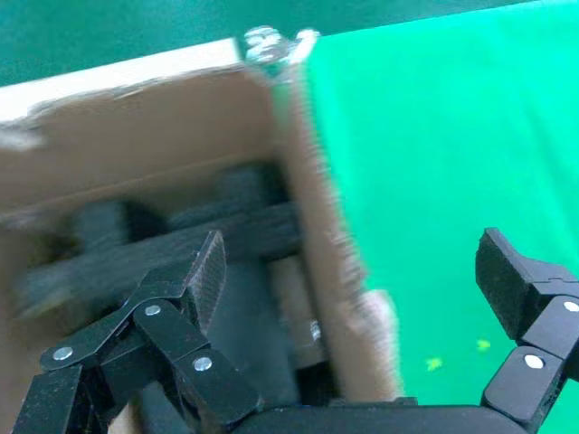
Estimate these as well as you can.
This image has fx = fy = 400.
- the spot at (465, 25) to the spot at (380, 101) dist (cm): 16.5
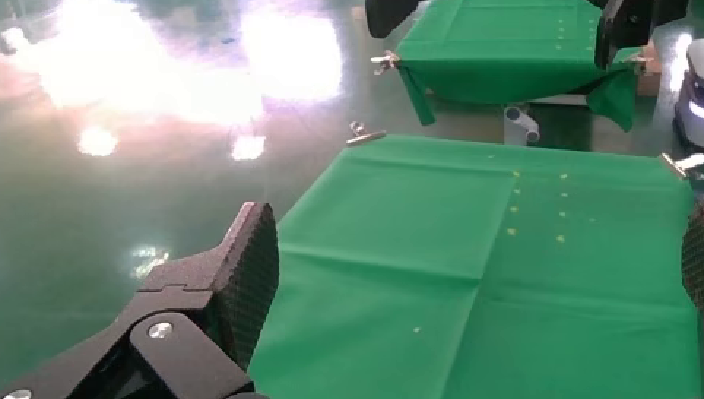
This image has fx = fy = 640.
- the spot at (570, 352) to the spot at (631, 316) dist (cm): 11.5
